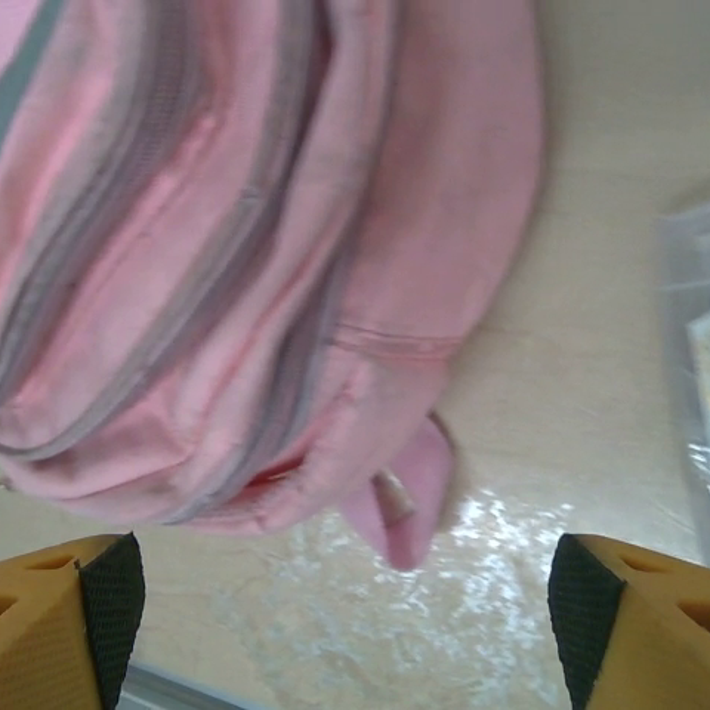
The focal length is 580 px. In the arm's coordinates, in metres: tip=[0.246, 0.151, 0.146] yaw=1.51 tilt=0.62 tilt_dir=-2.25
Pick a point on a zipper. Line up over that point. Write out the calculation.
Zipper: at (212, 287)
Going straight down, the gripper lands at: (536, 405)
Error right in the picture ≈ -0.073 m
Error up in the picture ≈ 0.044 m
Picture right, in the arm's axes = (cos(yaw), sin(yaw)) = (cos(1.51), sin(1.51)) = (0.061, 0.998)
Picture up, in the arm's axes = (-sin(yaw), cos(yaw)) = (-0.998, 0.061)
Move = error right × picture right + error up × picture up = -0.073 × (0.061, 0.998) + 0.044 × (-0.998, 0.061) = (-0.048, -0.070) m
Target = tip + move = (0.246, 0.151) + (-0.048, -0.070) = (0.198, 0.081) m
Length of the move = √((-0.048)² + (-0.070)²) = 0.085 m
Lined up before the move (within 0.02 m)? 0.085 ≥ 0.02, so no
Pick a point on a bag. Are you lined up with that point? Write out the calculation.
Bag: at (194, 240)
Going straight down, the gripper lands at: (536, 405)
Error right in the picture ≈ -0.074 m
Error up in the picture ≈ 0.057 m
Picture right, in the arm's axes = (cos(yaw), sin(yaw)) = (cos(1.51), sin(1.51)) = (0.061, 0.998)
Picture up, in the arm's axes = (-sin(yaw), cos(yaw)) = (-0.998, 0.061)
Move = error right × picture right + error up × picture up = -0.074 × (0.061, 0.998) + 0.057 × (-0.998, 0.061) = (-0.061, -0.070) m
Target = tip + move = (0.246, 0.151) + (-0.061, -0.070) = (0.185, 0.081) m
Length of the move = √((-0.061)² + (-0.070)²) = 0.093 m
Lined up (within 0.02 m)? 0.093 ≥ 0.02, so no
